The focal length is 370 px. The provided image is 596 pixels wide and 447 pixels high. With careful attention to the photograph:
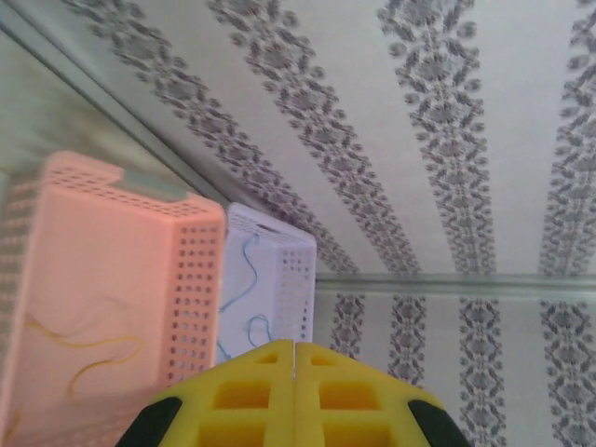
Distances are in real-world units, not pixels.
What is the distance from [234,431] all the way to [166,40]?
15.19 inches

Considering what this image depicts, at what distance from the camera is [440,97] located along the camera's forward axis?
14.21 inches

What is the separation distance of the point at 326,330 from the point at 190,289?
46.0 centimetres

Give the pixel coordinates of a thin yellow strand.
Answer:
[84, 345]

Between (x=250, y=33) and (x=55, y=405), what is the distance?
395mm

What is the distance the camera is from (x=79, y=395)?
0.364 meters

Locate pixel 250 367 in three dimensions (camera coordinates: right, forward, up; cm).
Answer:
(-0.9, 7.6, -2.9)

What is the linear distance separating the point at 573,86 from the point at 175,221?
1.461 feet

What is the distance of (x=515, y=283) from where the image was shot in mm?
681

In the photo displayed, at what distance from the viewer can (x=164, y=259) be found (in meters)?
0.465

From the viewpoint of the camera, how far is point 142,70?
0.398m

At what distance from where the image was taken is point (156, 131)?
493mm

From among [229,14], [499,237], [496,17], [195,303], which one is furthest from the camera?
[499,237]

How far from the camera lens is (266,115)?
42.9 centimetres

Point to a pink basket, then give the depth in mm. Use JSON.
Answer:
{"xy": [196, 279], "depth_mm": 448}

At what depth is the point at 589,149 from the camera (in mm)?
383

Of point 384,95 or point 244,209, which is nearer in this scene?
point 384,95

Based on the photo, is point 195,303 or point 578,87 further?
point 195,303

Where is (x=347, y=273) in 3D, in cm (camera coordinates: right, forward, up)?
(12.8, 84.0, -10.7)
